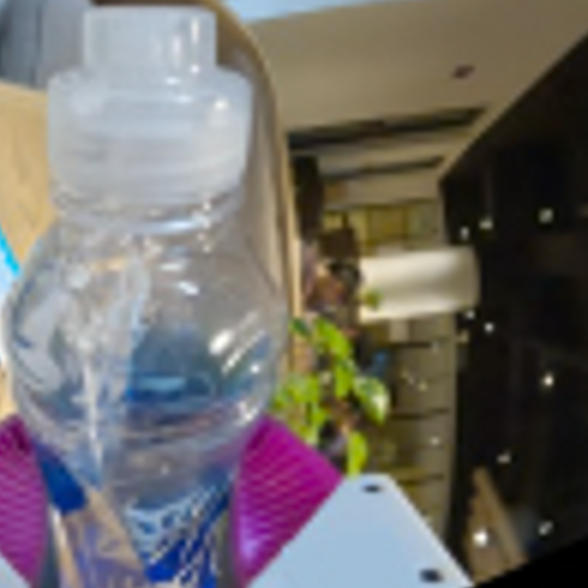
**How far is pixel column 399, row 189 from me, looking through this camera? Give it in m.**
The camera is separated from pixel column 399, row 189 by 6.31 m.

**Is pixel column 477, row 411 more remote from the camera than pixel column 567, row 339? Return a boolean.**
True

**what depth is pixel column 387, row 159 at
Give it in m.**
The distance between the camera and pixel column 387, row 159 comes out to 5.04 m.

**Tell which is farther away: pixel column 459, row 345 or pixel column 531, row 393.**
Between pixel column 459, row 345 and pixel column 531, row 393, the one lying at greater depth is pixel column 459, row 345.

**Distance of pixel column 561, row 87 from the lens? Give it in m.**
The depth of pixel column 561, row 87 is 2.87 m.

